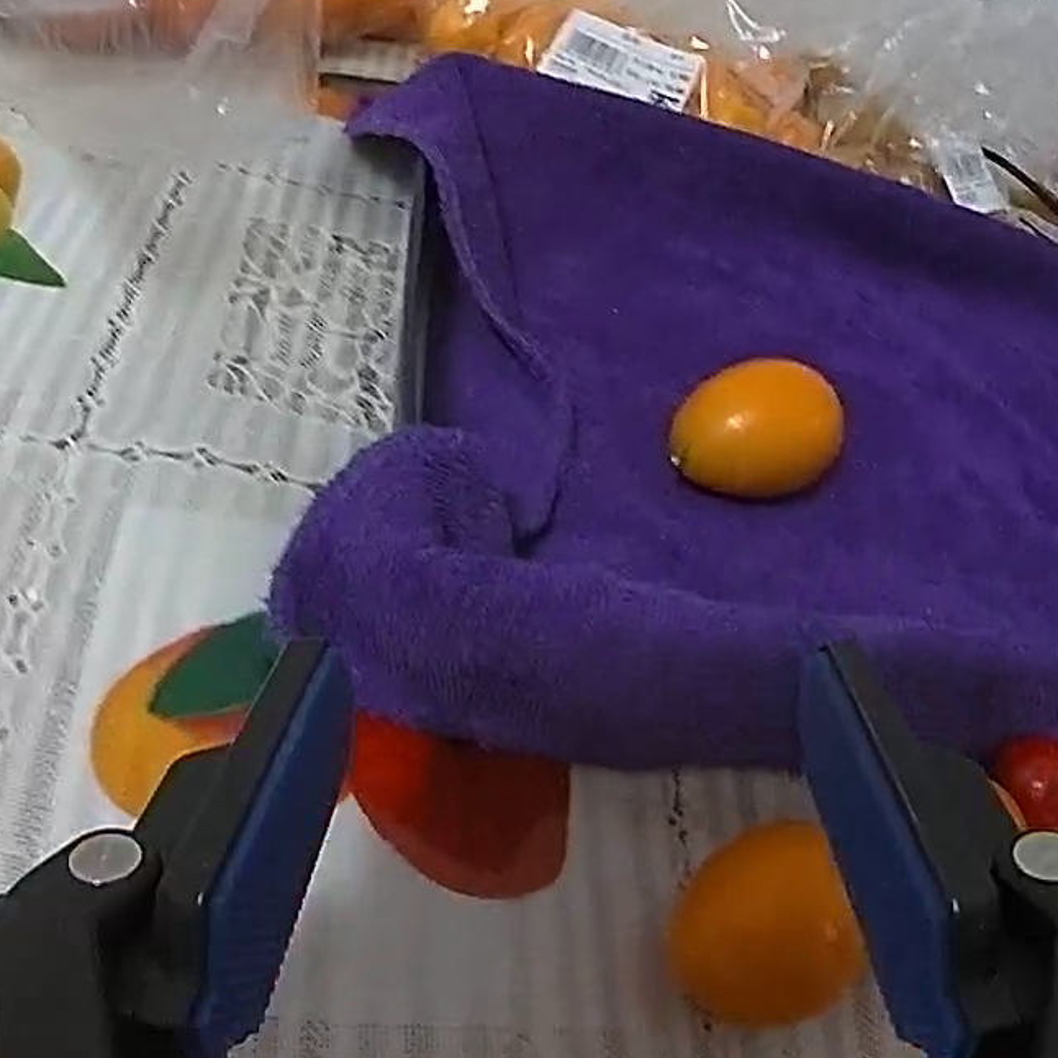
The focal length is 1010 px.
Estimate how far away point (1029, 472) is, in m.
0.288
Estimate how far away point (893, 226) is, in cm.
34.7
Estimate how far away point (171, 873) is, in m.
0.073
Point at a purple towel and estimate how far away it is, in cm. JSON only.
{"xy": [1044, 521], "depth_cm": 27.3}
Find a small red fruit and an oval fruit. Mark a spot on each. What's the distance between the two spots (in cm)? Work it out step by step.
Small red fruit: at (1044, 772), depth ≈ 18.0 cm
Oval fruit: at (752, 431), depth ≈ 22.2 cm
Gap in the image plane ≈ 8.8 cm
Depth gap = 22.2 - 18.0 = 4.2 cm
Total distance = √(gap in the image plane² + depth gap²) = √(8.8² + 4.2²) = 9.8 cm
